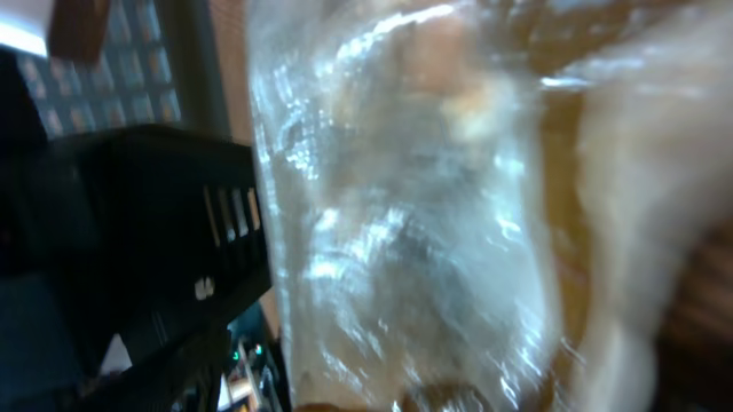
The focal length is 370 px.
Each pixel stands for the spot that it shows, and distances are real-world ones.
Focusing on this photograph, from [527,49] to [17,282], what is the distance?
0.114 meters

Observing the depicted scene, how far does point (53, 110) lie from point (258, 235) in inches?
11.41

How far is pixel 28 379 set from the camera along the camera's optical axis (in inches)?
3.18

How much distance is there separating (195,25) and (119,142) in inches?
11.96

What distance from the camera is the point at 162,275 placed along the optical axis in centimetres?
10.2

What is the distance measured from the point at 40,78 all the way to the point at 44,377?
0.992 feet

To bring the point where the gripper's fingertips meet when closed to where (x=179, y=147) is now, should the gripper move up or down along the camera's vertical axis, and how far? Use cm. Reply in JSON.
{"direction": "up", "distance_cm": 5.0}

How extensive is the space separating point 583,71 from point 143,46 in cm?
36.0

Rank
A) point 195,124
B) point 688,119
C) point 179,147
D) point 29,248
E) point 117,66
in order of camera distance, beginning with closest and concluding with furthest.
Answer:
point 688,119 → point 29,248 → point 179,147 → point 117,66 → point 195,124

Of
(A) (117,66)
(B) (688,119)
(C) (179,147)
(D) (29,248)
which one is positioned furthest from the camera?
(A) (117,66)

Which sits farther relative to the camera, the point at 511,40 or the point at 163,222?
the point at 163,222

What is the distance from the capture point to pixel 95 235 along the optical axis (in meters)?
0.085

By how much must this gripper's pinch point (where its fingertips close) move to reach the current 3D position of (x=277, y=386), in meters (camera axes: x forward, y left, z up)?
(0.290, 0.089, -0.155)

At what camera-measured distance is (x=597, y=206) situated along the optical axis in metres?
0.064

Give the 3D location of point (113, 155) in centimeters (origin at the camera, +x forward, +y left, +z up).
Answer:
(8.9, 6.0, 1.2)

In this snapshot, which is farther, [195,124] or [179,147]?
[195,124]

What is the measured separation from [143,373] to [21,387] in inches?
1.61

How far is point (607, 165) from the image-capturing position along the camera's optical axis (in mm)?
61

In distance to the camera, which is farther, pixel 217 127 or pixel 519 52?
pixel 217 127

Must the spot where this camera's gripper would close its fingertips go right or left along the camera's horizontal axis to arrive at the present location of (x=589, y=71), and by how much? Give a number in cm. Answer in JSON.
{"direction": "right", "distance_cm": 3.7}

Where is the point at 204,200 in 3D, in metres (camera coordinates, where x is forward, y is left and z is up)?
(0.108, 0.046, 0.001)

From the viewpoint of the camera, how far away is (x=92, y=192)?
0.084 m

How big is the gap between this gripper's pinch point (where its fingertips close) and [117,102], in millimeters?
337

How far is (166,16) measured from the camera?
31.9cm

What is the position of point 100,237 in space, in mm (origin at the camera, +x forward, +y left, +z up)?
(87, 62, -8)

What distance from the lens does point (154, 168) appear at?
96 millimetres

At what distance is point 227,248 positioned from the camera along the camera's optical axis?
118mm
